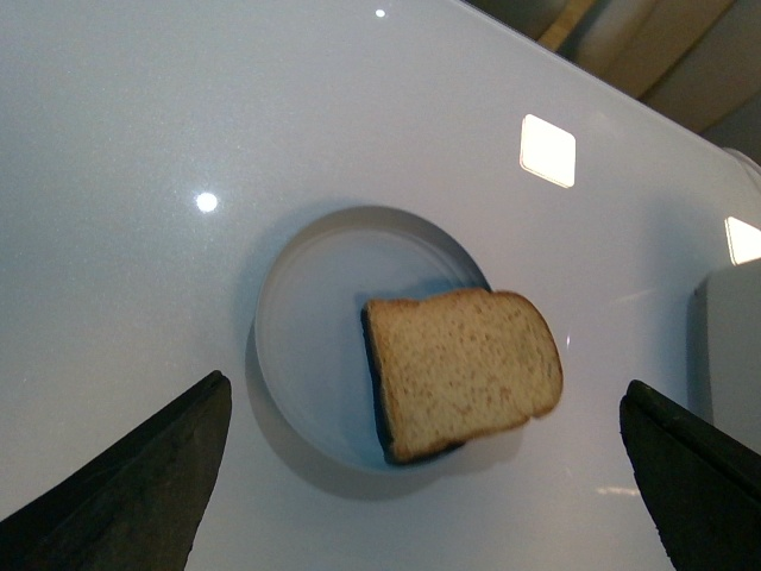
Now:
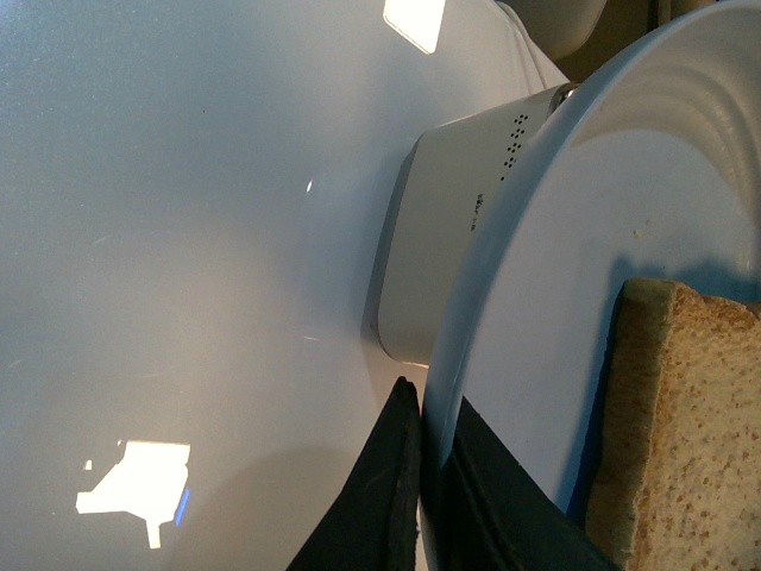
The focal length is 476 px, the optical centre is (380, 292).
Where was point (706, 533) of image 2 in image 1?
moved
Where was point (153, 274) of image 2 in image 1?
[537, 429]
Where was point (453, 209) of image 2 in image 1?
out of view
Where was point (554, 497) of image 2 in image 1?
moved
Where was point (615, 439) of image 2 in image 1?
moved
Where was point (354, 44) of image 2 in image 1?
[630, 218]
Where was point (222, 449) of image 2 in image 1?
out of view
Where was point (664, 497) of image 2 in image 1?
moved
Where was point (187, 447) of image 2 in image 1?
out of view
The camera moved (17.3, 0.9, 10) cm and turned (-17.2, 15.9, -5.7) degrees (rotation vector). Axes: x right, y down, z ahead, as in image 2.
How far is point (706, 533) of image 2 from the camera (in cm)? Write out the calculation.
Match in image 1: it moved, so can't triangulate
Estimated depth ≈ 13.8 cm
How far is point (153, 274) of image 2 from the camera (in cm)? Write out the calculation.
Match in image 1: (537, 429)
Lens distortion: small
With the camera's turn undone = (537, 429) rotated by (17.2, -15.9, 5.7) degrees = (389, 286)
Parallax in x = 389 − 153 = 236 px
Pixels from centre = 389 − 380 = 9 px
Depth = (focal length × move right − pixels from centre × move ahead) ÷ parallax = (476 × 17.3 − 9 × 10) ÷ 236 = (8234.8 − 90) ÷ 236 = 8144.8 ÷ 236 = 34.5 cm
